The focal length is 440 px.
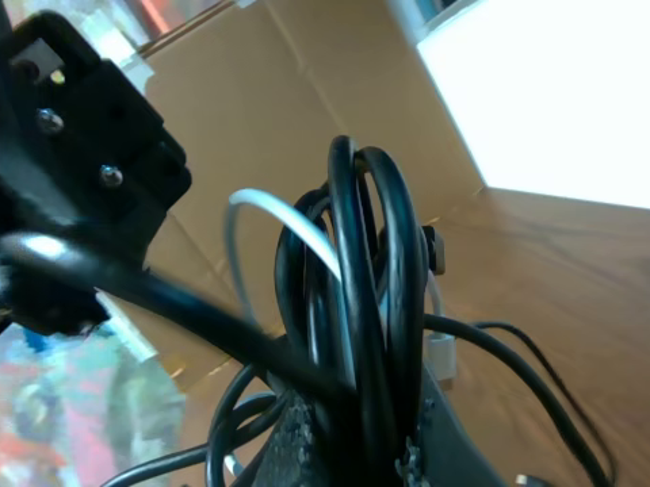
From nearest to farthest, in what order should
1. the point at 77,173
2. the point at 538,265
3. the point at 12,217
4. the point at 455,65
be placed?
the point at 12,217, the point at 77,173, the point at 538,265, the point at 455,65

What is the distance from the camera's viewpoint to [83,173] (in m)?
0.134

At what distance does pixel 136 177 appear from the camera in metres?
0.149

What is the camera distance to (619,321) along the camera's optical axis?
43.9 centimetres

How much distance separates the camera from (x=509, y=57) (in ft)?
2.182

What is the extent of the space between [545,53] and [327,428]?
672mm

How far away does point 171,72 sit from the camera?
0.847m

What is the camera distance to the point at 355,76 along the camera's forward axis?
899 mm

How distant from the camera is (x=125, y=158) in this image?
15.2 centimetres

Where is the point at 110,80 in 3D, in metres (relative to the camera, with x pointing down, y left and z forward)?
(-0.054, 0.070, 0.148)

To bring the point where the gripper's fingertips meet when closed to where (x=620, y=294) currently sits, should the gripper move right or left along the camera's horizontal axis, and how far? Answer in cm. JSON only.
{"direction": "right", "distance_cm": 32.6}

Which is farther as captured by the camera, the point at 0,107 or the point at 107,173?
the point at 107,173

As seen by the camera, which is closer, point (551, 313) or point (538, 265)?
point (551, 313)

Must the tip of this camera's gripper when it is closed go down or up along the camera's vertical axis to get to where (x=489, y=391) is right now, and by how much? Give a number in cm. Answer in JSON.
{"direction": "down", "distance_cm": 12.6}

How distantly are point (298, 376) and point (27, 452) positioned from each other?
1146mm

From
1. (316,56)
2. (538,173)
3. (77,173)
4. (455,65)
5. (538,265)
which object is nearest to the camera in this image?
(77,173)

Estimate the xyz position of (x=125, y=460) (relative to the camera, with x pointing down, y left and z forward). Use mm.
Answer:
(477, 435, 990)

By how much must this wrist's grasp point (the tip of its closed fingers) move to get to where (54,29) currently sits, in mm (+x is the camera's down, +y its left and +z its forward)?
(-99, 88, 43)

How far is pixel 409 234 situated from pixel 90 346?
100.8cm

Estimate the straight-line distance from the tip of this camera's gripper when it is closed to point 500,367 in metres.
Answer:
0.447

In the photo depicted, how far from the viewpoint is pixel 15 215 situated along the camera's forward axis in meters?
0.089

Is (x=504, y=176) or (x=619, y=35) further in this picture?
(x=504, y=176)

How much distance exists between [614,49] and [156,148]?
1.801 feet

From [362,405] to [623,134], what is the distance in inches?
24.71

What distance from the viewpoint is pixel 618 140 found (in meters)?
0.554

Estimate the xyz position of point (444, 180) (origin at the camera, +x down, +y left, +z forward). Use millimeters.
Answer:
(-141, -271, 970)
